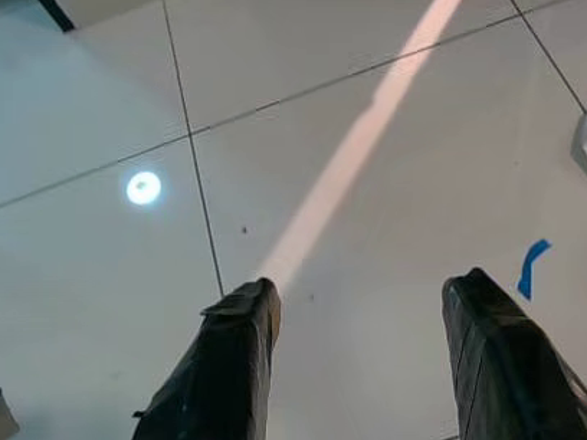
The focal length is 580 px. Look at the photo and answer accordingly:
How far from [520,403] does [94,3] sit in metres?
1.182

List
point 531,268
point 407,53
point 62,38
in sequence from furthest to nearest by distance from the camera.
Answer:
1. point 62,38
2. point 407,53
3. point 531,268

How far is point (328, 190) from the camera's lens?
0.871 m

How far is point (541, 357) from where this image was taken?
0.073m

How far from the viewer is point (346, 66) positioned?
0.955 m

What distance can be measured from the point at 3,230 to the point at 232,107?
0.430 meters

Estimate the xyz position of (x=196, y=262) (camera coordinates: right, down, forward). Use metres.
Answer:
(-0.142, 0.064, 0.868)

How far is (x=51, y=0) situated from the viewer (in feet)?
3.523

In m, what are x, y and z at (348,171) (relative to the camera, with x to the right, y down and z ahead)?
(0.084, -0.070, 0.876)

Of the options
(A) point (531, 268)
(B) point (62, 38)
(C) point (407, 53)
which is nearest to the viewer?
(A) point (531, 268)

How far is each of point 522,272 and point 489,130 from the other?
22.3cm

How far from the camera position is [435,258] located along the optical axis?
31.15 inches

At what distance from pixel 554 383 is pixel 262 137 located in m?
0.881

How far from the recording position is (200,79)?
1.013m

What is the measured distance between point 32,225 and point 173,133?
27.5cm

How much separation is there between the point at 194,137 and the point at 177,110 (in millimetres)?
69

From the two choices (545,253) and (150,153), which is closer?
(545,253)

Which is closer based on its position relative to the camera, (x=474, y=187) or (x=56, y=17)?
(x=474, y=187)

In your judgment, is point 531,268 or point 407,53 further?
point 407,53

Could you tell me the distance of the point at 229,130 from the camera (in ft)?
3.133

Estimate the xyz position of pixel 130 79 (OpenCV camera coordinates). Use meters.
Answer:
(-0.288, -0.248, 1.053)

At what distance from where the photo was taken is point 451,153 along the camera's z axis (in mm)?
852

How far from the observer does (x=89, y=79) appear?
42.40 inches
